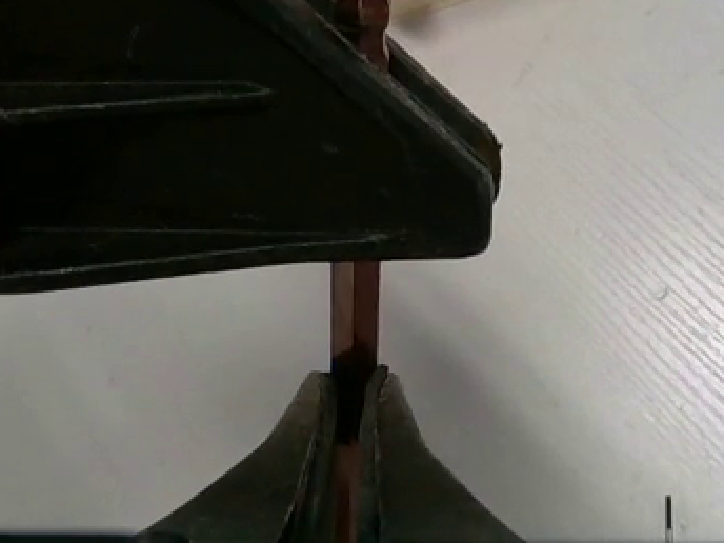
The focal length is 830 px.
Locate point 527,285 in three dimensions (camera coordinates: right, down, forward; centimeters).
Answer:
(7.0, 0.6, 34.7)

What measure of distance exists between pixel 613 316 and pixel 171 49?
0.255 meters

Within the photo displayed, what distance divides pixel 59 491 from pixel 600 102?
1.066ft

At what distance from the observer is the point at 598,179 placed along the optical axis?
1.139ft

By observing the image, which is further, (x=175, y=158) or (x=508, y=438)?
(x=508, y=438)

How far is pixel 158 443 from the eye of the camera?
1.325ft

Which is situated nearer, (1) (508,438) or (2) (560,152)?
(1) (508,438)

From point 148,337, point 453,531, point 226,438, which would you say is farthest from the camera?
point 148,337

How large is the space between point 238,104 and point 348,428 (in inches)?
1.84

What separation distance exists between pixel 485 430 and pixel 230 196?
240 mm

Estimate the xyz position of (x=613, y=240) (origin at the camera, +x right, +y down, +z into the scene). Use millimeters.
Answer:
(104, -12, 337)

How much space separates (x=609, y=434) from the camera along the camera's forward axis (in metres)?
0.316

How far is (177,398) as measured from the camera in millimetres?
407

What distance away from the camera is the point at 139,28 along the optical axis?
0.365 feet

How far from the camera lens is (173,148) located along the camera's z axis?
118 millimetres

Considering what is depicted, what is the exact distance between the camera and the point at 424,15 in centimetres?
40.7

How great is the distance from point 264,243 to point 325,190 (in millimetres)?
12

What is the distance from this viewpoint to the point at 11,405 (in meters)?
0.452

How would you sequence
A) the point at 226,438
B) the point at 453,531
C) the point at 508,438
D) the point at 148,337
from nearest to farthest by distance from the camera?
1. the point at 453,531
2. the point at 508,438
3. the point at 226,438
4. the point at 148,337

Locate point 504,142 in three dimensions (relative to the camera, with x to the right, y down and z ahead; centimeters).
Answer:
(6.4, -5.8, 37.1)

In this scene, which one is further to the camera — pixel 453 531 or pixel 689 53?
pixel 689 53

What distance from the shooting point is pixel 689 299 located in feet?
1.042
